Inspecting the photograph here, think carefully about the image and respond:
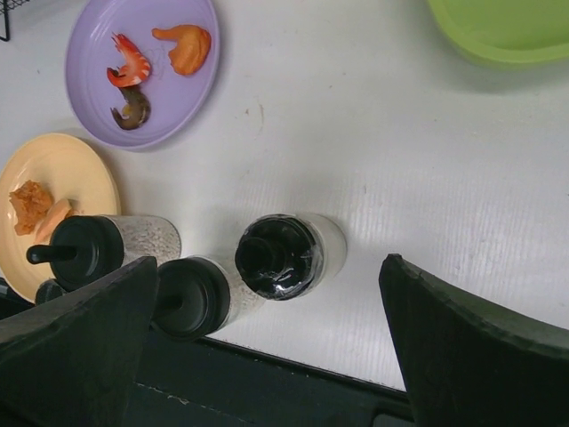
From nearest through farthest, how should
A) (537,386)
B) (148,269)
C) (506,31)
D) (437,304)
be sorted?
(537,386) → (437,304) → (148,269) → (506,31)

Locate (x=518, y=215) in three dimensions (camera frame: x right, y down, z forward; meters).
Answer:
(0.186, 0.002, 0.309)

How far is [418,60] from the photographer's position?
1.107 feet

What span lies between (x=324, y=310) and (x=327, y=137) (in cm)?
16.0

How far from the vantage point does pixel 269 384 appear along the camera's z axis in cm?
36.8

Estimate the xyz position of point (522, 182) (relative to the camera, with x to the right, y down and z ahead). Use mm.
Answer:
(189, -24, 310)

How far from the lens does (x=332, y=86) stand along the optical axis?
1.181 ft

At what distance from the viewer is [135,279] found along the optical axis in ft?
0.403

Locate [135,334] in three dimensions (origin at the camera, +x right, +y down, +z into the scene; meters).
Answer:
(-0.049, 0.039, 0.122)

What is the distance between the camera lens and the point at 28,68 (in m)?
0.484

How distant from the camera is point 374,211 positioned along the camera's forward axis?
34.4cm

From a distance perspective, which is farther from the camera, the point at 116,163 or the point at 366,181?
the point at 116,163

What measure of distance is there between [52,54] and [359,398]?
20.77 inches

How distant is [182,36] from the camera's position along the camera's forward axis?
0.383m

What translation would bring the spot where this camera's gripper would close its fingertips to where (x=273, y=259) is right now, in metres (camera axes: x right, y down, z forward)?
(0.000, 0.008, 0.075)

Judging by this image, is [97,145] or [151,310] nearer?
[151,310]

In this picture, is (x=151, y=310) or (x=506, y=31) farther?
(x=506, y=31)

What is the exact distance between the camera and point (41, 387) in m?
0.072

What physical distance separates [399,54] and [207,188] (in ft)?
0.725

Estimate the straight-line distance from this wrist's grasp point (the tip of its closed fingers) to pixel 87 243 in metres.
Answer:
0.218

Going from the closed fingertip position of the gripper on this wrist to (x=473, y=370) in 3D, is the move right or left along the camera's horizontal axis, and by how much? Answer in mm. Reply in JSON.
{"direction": "right", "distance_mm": 47}

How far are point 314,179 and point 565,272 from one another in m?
0.213

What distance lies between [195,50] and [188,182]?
0.439 ft

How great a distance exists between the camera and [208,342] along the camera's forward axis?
391 millimetres

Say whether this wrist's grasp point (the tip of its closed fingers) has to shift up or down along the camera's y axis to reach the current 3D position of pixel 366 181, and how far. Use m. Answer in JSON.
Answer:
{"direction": "up", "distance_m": 0.048}

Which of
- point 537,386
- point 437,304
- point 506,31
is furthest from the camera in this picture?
point 506,31

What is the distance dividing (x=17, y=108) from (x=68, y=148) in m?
0.128
